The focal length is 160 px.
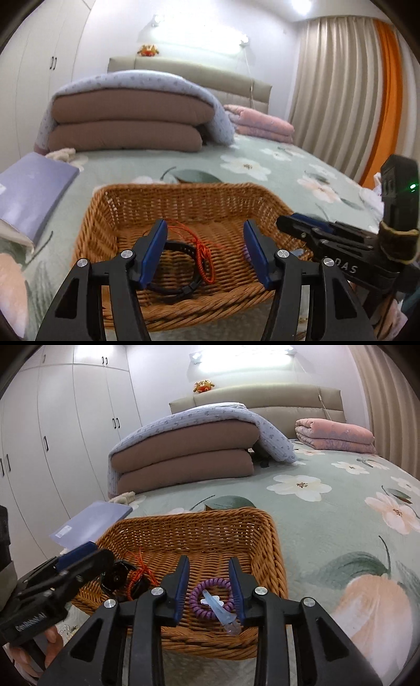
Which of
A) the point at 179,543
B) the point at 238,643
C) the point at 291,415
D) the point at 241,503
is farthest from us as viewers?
the point at 291,415

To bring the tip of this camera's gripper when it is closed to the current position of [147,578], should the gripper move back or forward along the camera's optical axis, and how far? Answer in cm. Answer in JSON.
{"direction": "forward", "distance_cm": 5.9}

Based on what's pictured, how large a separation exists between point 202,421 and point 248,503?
0.356 meters

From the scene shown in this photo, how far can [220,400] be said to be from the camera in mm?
1245

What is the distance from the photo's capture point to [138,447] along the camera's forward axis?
1.820 ft

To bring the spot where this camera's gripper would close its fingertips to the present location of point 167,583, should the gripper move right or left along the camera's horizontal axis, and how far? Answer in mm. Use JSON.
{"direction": "left", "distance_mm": 26}

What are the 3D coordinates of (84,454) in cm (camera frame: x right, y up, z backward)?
(-105.2, 54.8, -97.0)

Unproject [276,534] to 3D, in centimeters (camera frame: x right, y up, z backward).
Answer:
(7.5, -1.7, -16.8)

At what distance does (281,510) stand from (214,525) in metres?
0.168

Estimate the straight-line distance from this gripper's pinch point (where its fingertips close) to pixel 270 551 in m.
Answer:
0.063

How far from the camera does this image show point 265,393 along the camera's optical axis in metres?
1.107

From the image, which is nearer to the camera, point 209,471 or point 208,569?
point 208,569

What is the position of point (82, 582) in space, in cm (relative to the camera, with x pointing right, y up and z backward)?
(-9.7, -4.8, -8.8)

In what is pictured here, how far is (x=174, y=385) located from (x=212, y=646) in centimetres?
212.6

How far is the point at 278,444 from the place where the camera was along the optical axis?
20.20 inches

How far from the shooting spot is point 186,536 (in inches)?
9.99

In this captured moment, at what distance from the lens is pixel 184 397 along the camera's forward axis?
4.361ft

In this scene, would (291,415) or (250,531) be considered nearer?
(250,531)

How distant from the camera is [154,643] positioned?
0.046 m

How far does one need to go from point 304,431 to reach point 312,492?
0.966 m

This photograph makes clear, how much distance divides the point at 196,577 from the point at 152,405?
6.893 feet

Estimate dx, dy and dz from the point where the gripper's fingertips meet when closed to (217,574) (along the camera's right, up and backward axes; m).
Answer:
(0.009, -0.035, -0.074)

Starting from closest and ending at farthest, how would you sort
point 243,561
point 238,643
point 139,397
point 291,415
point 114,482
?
point 238,643, point 243,561, point 114,482, point 291,415, point 139,397

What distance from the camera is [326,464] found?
0.537 m

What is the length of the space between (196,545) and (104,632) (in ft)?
0.687

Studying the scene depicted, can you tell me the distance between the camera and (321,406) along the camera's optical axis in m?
1.006
